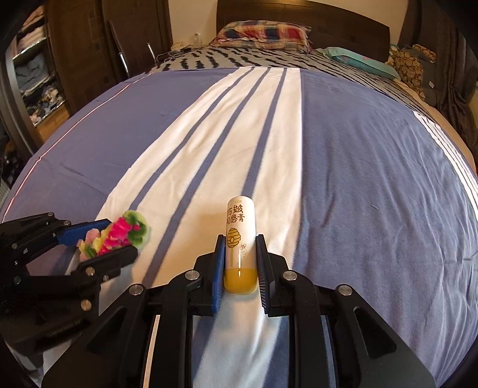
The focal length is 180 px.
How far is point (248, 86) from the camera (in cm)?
35.5
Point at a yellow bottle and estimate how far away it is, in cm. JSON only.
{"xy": [241, 267], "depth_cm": 10.0}
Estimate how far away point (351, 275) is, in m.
0.11
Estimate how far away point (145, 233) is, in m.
0.13
